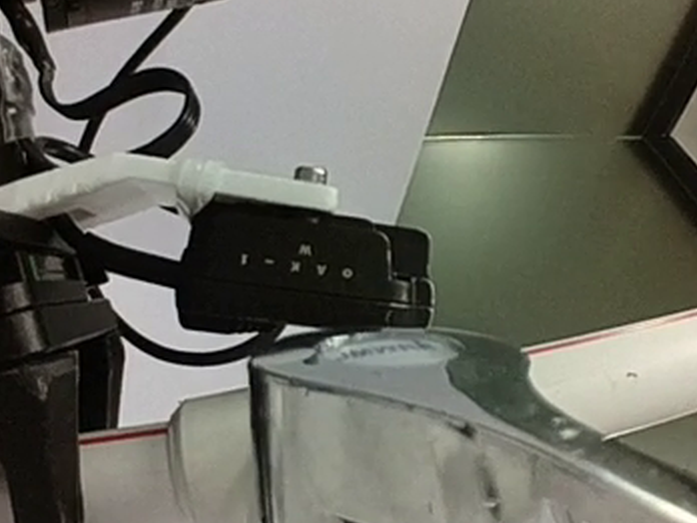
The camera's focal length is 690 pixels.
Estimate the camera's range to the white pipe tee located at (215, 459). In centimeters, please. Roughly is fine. 13 cm
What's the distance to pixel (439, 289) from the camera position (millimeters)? 1123 mm
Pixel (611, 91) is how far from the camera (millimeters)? 1466 mm
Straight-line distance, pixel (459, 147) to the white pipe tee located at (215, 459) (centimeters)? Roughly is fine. 134 cm
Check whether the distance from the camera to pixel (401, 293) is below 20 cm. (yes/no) yes
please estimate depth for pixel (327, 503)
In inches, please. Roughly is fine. 3 in
